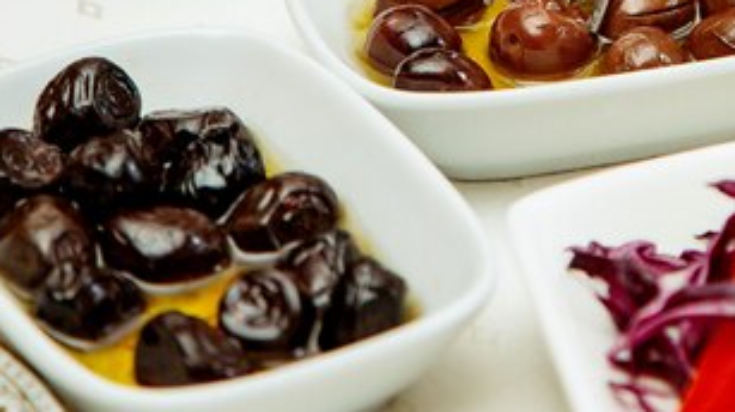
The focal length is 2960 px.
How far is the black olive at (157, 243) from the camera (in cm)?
47.8
